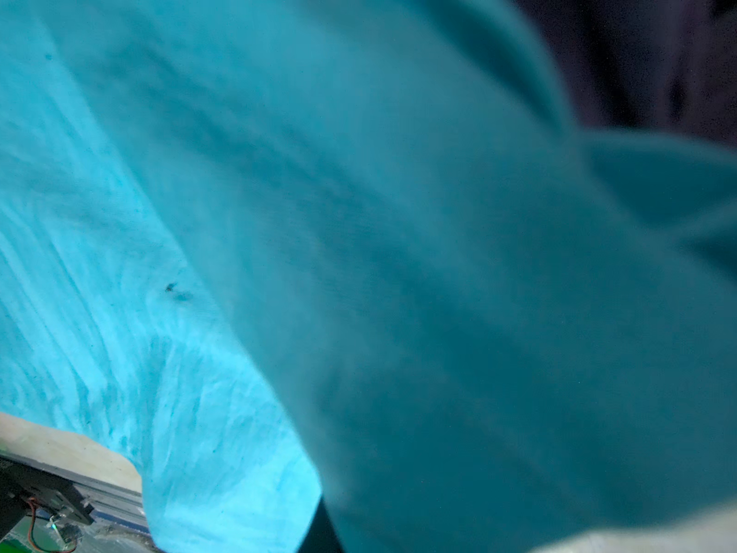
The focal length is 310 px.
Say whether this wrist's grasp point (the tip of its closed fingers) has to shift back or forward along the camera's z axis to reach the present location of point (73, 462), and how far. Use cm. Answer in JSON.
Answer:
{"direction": "forward", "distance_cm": 16.9}

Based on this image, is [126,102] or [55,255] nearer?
[126,102]

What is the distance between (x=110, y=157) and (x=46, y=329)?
0.303 ft

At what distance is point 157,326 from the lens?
0.110 meters

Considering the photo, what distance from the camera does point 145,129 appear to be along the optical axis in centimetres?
7.5

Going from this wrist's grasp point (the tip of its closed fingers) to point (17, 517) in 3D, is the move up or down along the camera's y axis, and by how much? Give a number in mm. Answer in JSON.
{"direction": "down", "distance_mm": 169}

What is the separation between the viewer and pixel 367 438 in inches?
3.59

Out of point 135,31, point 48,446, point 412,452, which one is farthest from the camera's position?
point 48,446

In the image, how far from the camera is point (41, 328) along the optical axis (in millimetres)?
129

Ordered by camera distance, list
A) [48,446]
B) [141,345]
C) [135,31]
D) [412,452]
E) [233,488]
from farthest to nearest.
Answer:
[48,446] → [233,488] → [141,345] → [412,452] → [135,31]

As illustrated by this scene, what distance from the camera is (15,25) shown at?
0.076 m

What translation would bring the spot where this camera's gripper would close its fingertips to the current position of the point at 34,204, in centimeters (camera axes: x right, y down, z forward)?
(-10.7, -7.1, 0.2)

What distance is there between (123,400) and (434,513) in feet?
0.471

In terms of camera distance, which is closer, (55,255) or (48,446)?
(55,255)

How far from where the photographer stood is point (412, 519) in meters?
0.064

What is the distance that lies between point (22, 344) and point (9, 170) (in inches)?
3.54

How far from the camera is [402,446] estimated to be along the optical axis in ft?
0.297

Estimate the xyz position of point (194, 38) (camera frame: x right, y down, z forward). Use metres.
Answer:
(-0.037, -0.048, 0.065)

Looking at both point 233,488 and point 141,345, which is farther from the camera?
point 233,488

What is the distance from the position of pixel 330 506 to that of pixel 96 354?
126 mm

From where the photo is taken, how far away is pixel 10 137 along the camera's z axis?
0.296 ft

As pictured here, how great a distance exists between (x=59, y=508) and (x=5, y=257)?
0.343m

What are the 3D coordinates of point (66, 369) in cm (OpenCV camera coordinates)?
(-14.2, 4.1, 14.2)

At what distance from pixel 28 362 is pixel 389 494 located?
0.185m

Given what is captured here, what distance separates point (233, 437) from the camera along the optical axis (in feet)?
0.419

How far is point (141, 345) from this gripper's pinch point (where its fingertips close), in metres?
0.094

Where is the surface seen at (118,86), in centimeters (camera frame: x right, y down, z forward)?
(-6.1, -4.3, 7.4)
